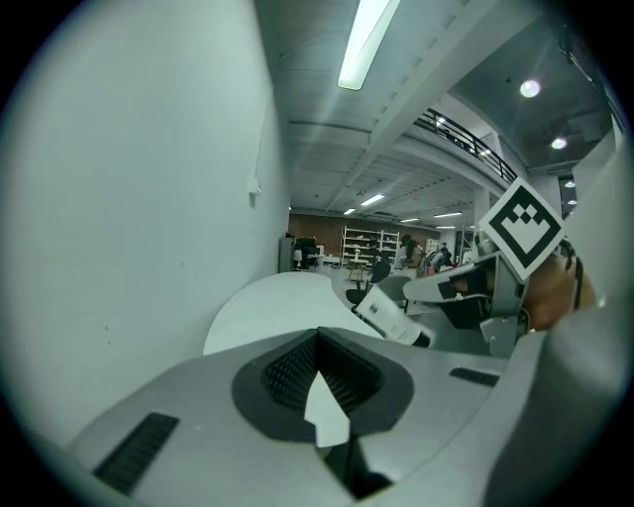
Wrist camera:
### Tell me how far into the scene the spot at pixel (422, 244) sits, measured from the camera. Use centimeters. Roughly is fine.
499 cm

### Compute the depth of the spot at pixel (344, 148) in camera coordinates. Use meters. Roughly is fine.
2.16 m

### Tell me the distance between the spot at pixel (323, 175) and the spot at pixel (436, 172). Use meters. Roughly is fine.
2.52 m

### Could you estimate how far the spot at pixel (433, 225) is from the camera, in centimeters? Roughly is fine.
496 cm

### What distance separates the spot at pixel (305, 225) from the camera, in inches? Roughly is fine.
195 in

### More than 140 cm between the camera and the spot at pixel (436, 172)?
yes

